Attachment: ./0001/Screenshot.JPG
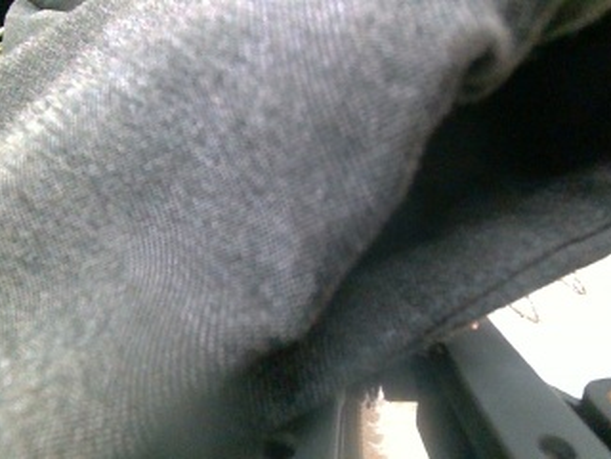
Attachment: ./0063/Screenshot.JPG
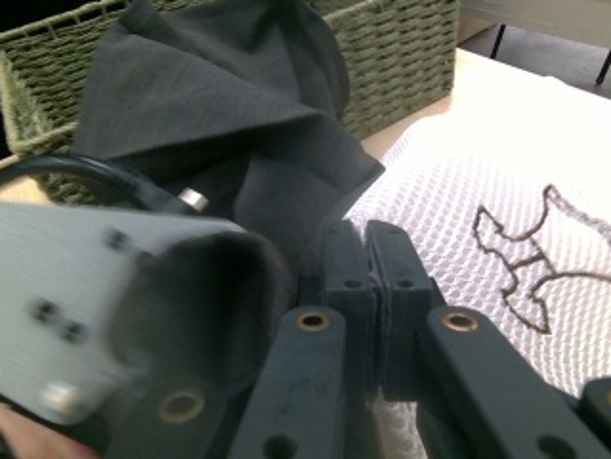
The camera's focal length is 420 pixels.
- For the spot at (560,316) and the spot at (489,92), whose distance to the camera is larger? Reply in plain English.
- I'd go with the spot at (489,92).
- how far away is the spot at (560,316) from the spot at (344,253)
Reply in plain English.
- Close to 7.8 in.
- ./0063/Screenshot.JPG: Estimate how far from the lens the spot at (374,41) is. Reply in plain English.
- The camera is 13.6 in from the spot at (374,41).
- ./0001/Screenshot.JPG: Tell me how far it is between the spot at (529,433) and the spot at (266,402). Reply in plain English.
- It comes to 1.4 in.
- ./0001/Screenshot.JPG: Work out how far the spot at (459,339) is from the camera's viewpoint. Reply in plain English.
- The depth is 2.8 in.
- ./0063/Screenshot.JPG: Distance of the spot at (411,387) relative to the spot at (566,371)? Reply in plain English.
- The distance is about 7.2 in.
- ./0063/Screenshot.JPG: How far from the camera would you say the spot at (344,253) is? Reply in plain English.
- Around 3.7 in.
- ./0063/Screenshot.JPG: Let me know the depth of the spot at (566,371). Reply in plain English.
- About 8.3 in from the camera.
